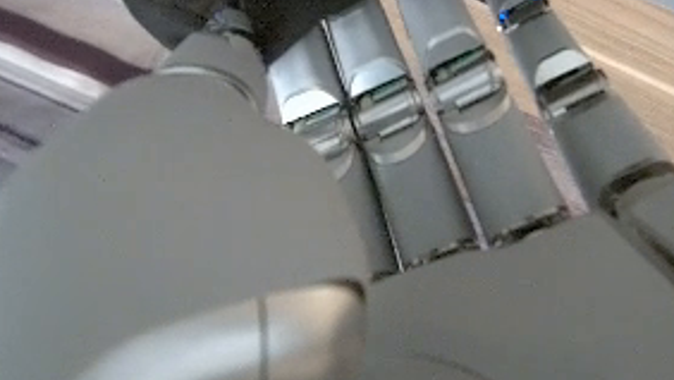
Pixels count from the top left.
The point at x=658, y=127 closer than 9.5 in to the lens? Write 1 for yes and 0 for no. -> 0
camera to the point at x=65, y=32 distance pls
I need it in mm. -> 607 mm.
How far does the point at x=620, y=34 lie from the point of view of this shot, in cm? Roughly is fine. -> 38 cm.
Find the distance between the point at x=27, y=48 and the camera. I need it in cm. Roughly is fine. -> 61 cm.
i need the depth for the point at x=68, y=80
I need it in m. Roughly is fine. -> 0.60 m.
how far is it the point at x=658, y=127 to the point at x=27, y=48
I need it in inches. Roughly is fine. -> 26 in.
